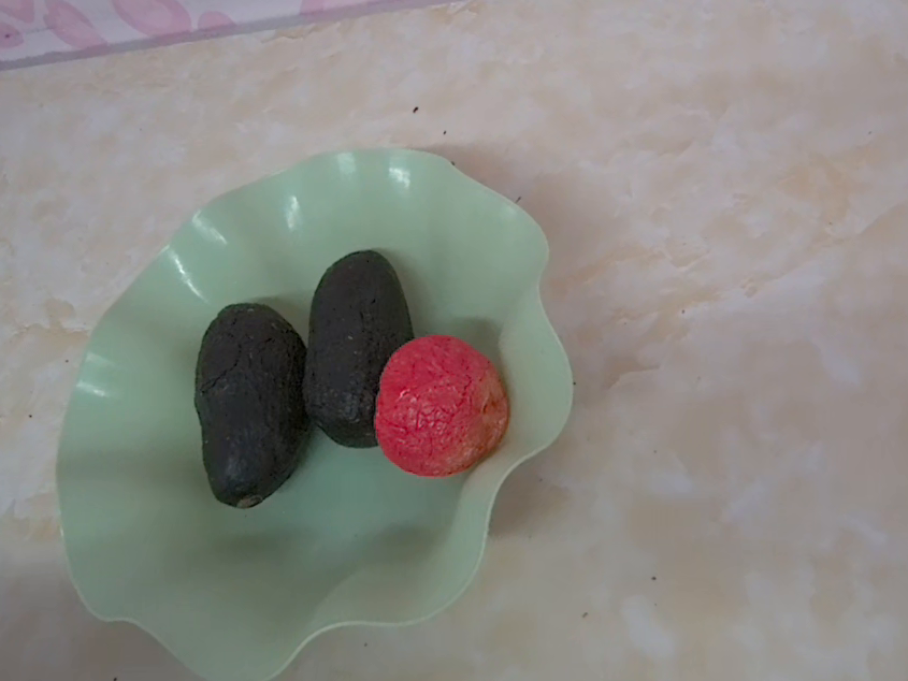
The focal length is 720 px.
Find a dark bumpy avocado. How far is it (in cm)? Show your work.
Position in the image: (361, 325)
Endpoints: (353, 447), (366, 251)
Size in pixels = sqrt((366 - 353)**2 + (447 - 251)**2) = 196 px
True size ~ 9.0 cm
Distance from the camera = focal length * true size / size in pixels = 720 * 9.0 / 196 = 33.1 cm
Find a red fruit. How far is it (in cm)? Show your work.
Position in the image: (441, 420)
Endpoints: (376, 406), (507, 406)
Size in pixels = 507 - 376 = 131 px
True size ~ 5.3 cm
Distance from the camera = focal length * true size / size in pixels = 720 * 5.3 / 131 = 29.1 cm
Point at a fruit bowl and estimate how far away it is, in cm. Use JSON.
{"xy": [361, 546], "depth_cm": 32.1}
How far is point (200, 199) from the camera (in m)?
0.464
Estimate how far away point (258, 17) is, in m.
0.572
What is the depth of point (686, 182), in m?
0.386
